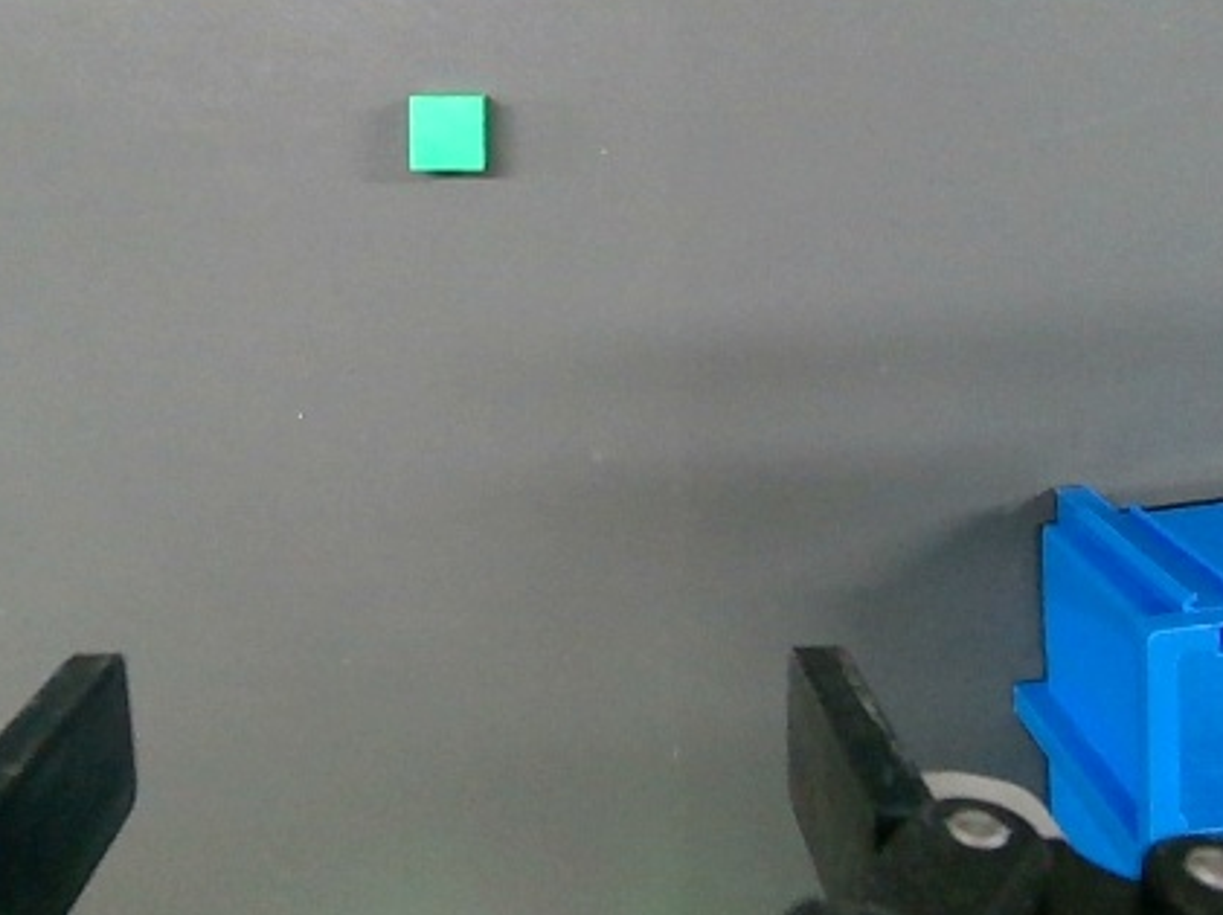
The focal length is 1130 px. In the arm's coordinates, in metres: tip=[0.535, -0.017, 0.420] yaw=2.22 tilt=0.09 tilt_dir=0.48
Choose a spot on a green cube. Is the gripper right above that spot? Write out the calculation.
Green cube: at (445, 120)
Going straight down, the gripper lands at: (527, 273)
Gap right in the image ~ -0.037 m
Gap up in the image ~ 0.079 m
Image right, in the arm's axes = (cos(yaw), sin(yaw)) = (cos(2.22), sin(2.22)) = (-0.605, 0.797)
Image up, in the arm's axes = (-sin(yaw), cos(yaw)) = (-0.797, -0.605)
Move = gap right * image right + gap up * image up = -0.037 * (-0.605, 0.797) + 0.079 * (-0.797, -0.605) = (-0.041, -0.077) m
Goal = tip + move = (0.535, -0.017) + (-0.041, -0.077) = (0.494, -0.094) m
Distance to move = sqrt((-0.041)**2 + (-0.077)**2) = 0.087 m
Lined up (within 0.02 m)? 0.087 >= 0.02, so no
